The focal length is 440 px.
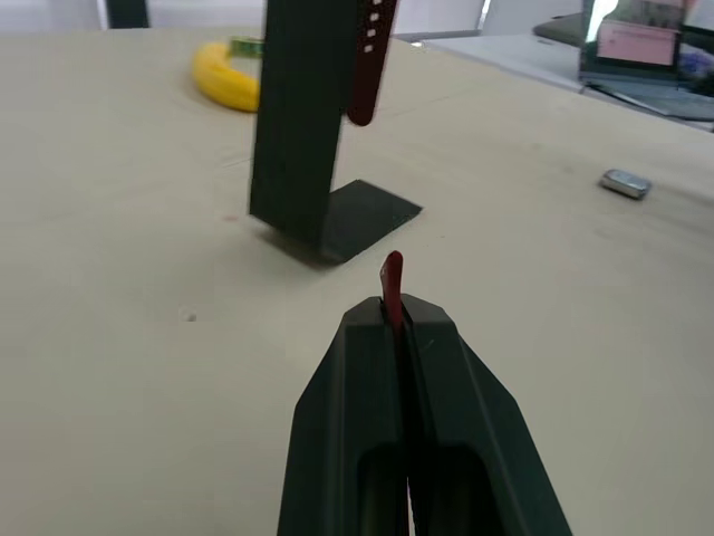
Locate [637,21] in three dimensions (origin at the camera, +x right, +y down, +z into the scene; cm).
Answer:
(68.1, -60.2, 105.0)

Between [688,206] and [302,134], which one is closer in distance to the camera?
[302,134]

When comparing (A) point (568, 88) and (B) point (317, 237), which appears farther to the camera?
(A) point (568, 88)

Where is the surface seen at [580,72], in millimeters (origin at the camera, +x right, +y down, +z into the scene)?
(514, -455, 996)

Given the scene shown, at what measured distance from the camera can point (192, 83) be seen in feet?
1.458

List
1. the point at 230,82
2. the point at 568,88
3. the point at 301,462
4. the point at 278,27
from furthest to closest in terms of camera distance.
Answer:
the point at 568,88 → the point at 230,82 → the point at 278,27 → the point at 301,462

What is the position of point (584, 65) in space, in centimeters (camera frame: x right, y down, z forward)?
(52.3, -47.1, 99.7)

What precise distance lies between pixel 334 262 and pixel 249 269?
0.149 feet

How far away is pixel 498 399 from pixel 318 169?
157 mm

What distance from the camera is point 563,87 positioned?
0.969 meters

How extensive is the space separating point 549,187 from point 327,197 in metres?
0.256

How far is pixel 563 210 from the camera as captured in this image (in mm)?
348

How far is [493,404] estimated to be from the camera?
65 millimetres

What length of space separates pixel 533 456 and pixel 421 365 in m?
0.020

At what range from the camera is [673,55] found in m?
1.119

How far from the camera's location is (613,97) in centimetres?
93.7

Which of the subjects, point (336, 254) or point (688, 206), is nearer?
point (336, 254)

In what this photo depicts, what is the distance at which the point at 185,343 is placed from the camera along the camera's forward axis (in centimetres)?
17.9

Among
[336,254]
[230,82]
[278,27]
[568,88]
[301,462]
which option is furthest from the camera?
[568,88]

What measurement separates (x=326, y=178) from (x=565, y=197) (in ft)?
0.834

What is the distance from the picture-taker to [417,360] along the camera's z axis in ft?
0.229

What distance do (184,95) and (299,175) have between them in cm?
27.2

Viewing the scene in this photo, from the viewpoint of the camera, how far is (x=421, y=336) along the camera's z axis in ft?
0.242
